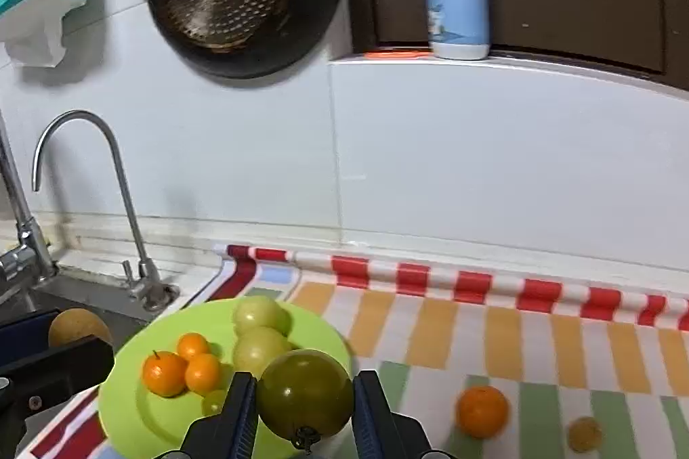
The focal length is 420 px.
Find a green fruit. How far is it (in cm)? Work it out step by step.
Pixel: (303, 392)
Edges: (271, 363), (338, 431)
Span in pixels = √((338 - 271)² + (431 - 363)²) = 95 px
Actual span ≈ 2.7 cm
Depth = focal length · actual span / span in pixels = 420 · 2.7 / 95 = 11.9 cm
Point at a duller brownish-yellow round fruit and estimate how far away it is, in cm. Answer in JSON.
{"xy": [78, 323], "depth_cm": 14.4}
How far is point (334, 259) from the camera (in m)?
0.459
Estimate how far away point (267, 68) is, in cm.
39.1
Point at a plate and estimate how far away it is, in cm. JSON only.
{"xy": [141, 424], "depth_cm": 30.4}
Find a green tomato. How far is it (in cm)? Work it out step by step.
Pixel: (255, 311)
Edges: (233, 315), (288, 314)
Span in pixels = √((288 - 233)² + (315 - 314)²) = 55 px
Actual span ≈ 5.1 cm
Depth = focal length · actual span / span in pixels = 420 · 5.1 / 55 = 38.9 cm
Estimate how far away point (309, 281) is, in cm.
49.2
